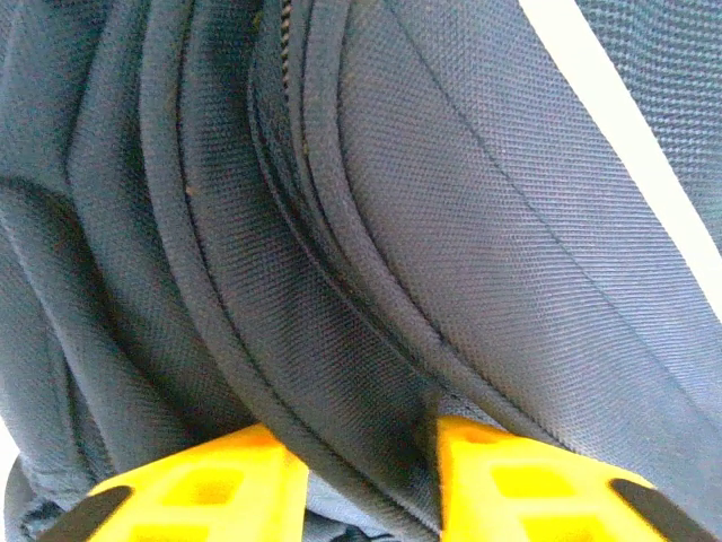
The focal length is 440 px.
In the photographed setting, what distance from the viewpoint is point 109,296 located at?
0.275 ft

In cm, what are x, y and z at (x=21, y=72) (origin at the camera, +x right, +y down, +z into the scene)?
(-5.3, -3.0, 6.8)

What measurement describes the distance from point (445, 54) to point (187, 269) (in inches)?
2.15

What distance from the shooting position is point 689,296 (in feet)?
0.334

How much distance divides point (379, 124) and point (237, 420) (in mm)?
63

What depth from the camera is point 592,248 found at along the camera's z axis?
0.295ft

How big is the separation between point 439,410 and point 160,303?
0.059 metres

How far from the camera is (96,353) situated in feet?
0.271

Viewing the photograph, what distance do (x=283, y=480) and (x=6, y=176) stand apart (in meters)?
0.067

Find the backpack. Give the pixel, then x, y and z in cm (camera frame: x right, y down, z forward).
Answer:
(372, 282), at (0.2, 0.3, 7.7)

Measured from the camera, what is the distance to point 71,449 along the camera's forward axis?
9.1 centimetres

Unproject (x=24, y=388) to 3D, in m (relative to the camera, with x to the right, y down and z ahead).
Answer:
(-0.068, 0.024, 0.088)

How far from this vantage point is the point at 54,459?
0.091m

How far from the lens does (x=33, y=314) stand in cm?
8.6

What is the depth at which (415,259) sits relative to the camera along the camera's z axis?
0.258ft
